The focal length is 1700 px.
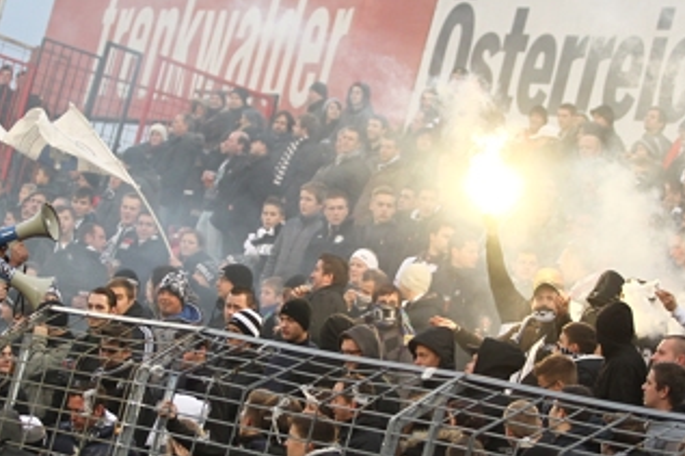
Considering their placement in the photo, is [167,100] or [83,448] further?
[167,100]

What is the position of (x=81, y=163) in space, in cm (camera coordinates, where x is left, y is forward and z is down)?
(266, 1734, -66)

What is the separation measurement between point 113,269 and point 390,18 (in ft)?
12.7

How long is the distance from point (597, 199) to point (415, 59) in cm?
430

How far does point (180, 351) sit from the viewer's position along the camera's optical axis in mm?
7379

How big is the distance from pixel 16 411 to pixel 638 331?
176 inches

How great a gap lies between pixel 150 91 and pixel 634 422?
15.2 meters

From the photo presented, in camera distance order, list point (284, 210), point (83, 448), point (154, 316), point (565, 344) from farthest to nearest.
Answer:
1. point (284, 210)
2. point (154, 316)
3. point (565, 344)
4. point (83, 448)

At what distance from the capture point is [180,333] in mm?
7556

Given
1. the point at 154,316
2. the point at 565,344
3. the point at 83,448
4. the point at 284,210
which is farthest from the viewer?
the point at 284,210

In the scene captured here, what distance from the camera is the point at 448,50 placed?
665 inches

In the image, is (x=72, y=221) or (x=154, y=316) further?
(x=72, y=221)

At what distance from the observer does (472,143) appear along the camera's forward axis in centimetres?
1551

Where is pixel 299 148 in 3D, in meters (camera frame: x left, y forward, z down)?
(0.43, 17.05, -0.80)

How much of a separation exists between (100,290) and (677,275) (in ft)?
14.2

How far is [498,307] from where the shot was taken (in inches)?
466

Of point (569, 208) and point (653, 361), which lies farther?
point (569, 208)

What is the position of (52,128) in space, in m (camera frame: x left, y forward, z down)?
(2.61, 15.39, -0.90)

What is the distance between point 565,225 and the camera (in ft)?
44.2

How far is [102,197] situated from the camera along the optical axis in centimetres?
1872

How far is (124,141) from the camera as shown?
20.6 m

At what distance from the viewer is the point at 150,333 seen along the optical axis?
7.57 m

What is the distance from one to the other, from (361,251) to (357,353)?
15.3ft
